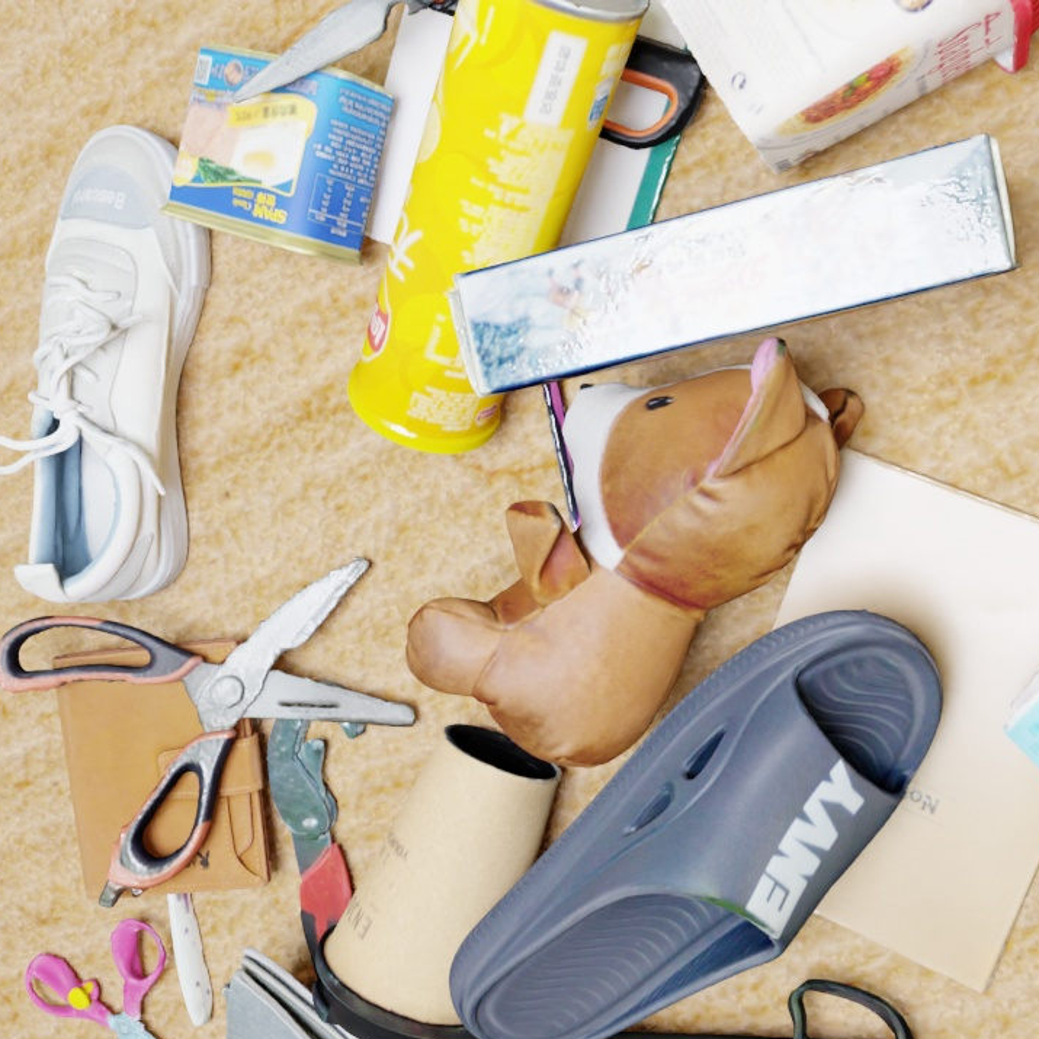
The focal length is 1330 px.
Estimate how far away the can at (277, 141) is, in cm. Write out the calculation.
Endpoints: (183, 129), (378, 173)
Real span ≈ 9.5 cm
Apparent span = √((378 - 183)² + (173 - 129)²) = 200 px
Depth = focal length × real span / apparent span = 1330 × 9.5 / 200 = 63.2 cm
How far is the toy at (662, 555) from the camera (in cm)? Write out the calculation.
Endpoints: (786, 345), (498, 728)
Real span ≈ 19.9 cm
Apparent span = √((786 - 498)² + (728 - 345)²) = 479 px
Depth = focal length × real span / apparent span = 1330 × 19.9 / 479 = 55.3 cm
